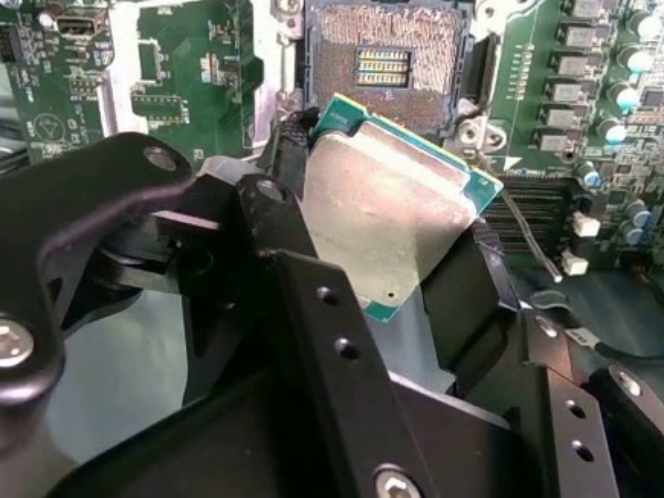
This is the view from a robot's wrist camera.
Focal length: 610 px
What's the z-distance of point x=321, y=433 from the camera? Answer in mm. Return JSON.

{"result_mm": 70}

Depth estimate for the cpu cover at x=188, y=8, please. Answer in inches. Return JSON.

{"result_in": 8.4}

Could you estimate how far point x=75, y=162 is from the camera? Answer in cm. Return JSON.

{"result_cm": 9.7}

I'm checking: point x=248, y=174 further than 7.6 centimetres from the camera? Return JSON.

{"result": true}

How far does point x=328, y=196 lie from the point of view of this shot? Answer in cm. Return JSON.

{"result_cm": 14.4}

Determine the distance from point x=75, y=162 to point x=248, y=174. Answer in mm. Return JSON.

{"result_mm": 34}

